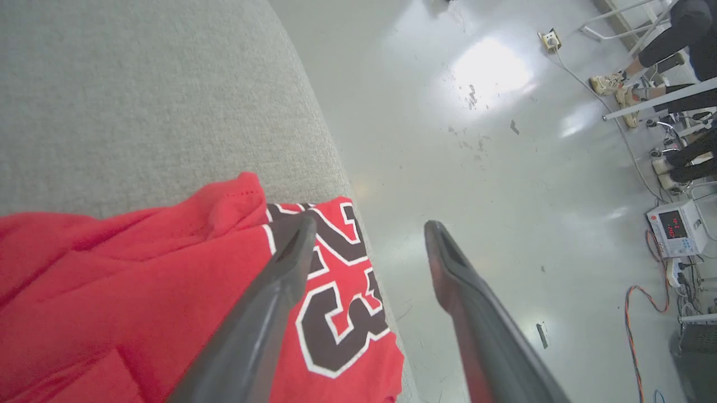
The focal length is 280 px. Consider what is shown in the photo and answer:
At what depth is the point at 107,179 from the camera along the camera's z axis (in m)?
0.129

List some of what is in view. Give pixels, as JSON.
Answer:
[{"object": "crumpled garment", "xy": [140, 291]}]

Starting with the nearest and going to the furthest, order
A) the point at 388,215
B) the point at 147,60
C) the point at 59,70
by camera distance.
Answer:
the point at 59,70 < the point at 147,60 < the point at 388,215

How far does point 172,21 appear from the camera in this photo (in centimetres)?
17.8

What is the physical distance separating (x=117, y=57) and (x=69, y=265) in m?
0.116

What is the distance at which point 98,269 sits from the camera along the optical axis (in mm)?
118

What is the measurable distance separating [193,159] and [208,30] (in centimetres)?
10.4

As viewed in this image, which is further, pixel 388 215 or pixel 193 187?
pixel 388 215

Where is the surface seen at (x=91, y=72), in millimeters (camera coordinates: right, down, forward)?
(-142, -68, 140)

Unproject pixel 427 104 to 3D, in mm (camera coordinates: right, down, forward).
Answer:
(199, -275, 786)

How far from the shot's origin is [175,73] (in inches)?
6.50

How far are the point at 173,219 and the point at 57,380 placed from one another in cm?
7.8

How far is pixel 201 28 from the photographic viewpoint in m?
0.189

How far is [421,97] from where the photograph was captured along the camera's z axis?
0.795 metres

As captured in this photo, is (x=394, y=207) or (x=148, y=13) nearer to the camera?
(x=148, y=13)

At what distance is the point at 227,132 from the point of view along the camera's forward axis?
0.576ft

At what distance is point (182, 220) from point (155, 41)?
11.7 centimetres

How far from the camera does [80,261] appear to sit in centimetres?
11.5
